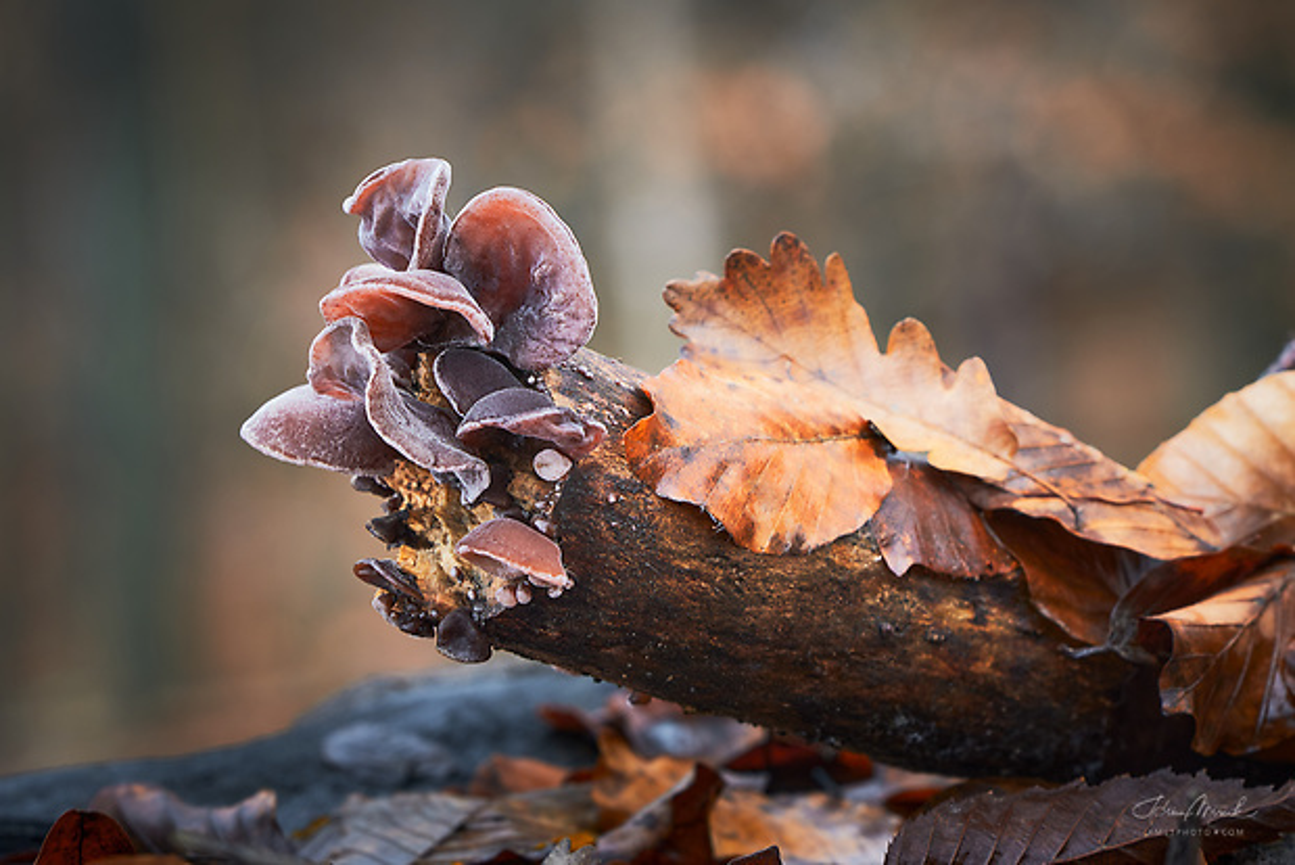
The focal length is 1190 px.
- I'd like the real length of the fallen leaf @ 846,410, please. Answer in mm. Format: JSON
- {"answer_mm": 122}
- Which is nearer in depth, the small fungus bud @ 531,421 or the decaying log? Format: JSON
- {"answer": "small fungus bud"}
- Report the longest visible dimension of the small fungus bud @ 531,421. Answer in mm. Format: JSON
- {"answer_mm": 25}
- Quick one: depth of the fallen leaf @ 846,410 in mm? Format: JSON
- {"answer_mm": 255}
